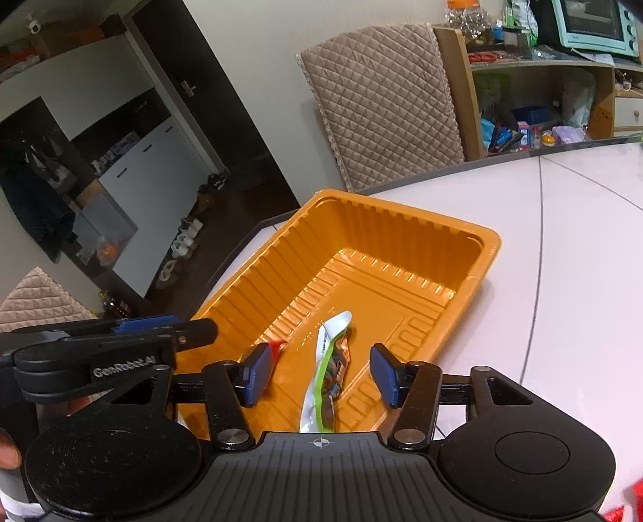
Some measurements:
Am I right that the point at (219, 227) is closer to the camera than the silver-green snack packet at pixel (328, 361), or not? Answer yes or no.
No

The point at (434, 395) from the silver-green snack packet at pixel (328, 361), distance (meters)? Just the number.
0.167

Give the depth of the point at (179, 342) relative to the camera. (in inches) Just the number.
6.7

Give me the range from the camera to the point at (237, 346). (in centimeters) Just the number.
31.0

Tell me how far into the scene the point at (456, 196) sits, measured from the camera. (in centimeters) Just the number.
35.2

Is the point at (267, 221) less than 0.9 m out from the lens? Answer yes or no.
Yes

